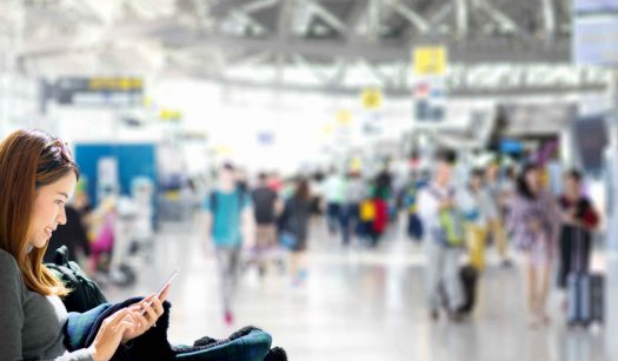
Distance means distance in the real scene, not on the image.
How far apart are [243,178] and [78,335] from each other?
12.7m

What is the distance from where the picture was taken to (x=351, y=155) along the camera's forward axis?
47688 millimetres

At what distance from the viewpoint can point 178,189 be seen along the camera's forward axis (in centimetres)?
3374

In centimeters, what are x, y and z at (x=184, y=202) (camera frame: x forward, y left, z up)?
(3624, 402, -72)

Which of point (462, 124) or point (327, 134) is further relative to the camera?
point (327, 134)

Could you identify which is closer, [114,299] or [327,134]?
[114,299]

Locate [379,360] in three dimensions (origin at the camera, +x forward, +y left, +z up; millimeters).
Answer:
(8789, -552, -1406)

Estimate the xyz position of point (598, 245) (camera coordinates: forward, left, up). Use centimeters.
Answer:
(2305, -593, -133)

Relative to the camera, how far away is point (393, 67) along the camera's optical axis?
62.0 meters

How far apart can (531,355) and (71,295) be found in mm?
6711

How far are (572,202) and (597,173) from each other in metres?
16.3

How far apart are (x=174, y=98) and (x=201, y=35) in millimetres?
22717

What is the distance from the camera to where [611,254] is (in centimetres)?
2055

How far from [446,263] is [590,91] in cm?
5048

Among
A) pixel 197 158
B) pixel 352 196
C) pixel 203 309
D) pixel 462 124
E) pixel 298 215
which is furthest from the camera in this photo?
pixel 197 158

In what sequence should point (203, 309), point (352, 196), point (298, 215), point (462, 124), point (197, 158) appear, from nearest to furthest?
point (203, 309) < point (298, 215) < point (352, 196) < point (462, 124) < point (197, 158)

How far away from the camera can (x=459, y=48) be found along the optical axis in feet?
125

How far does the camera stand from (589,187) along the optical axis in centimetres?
2603

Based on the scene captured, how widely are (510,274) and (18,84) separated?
42.0 feet

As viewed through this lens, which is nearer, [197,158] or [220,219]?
[220,219]

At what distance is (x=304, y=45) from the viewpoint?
40448 millimetres

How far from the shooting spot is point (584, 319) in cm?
1058

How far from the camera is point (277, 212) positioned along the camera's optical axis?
1750 cm
